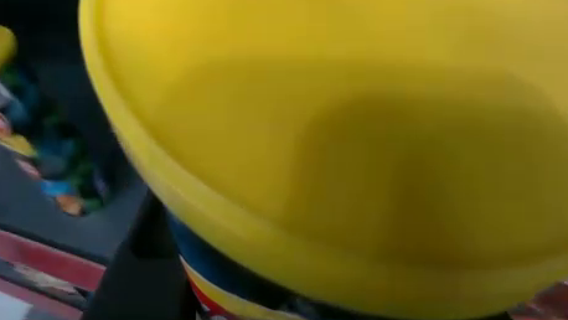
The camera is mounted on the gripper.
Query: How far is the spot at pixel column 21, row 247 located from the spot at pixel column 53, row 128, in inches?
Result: Approximately 6.7 in.
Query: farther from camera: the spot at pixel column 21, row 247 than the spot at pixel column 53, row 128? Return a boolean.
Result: True
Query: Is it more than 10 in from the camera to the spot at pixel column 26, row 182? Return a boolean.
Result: True
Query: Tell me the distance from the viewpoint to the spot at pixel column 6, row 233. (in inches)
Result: Approximately 17.3 in.
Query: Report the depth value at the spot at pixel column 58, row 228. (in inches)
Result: Approximately 17.3 in.
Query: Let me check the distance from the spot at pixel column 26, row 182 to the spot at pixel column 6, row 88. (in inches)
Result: Approximately 8.5 in.
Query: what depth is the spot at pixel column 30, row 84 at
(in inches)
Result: Approximately 13.0 in.
